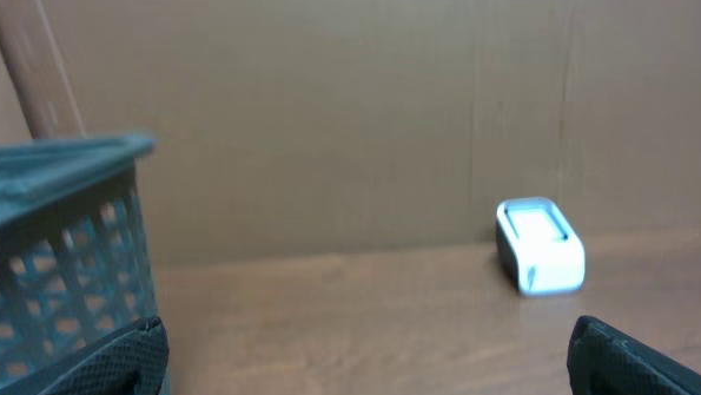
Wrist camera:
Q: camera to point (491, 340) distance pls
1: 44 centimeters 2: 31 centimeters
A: 1: 44 centimeters
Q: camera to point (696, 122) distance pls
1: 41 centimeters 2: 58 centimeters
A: 2: 58 centimeters
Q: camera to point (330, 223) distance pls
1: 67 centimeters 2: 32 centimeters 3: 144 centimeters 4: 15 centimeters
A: 1: 67 centimeters
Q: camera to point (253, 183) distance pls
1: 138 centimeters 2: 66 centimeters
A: 2: 66 centimeters
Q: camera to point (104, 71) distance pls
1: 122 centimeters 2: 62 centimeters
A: 2: 62 centimeters
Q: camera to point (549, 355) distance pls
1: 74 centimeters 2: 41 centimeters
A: 2: 41 centimeters
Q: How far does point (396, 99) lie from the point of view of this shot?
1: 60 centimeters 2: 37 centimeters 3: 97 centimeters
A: 1: 60 centimeters
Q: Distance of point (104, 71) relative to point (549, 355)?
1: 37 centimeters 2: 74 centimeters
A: 2: 74 centimeters
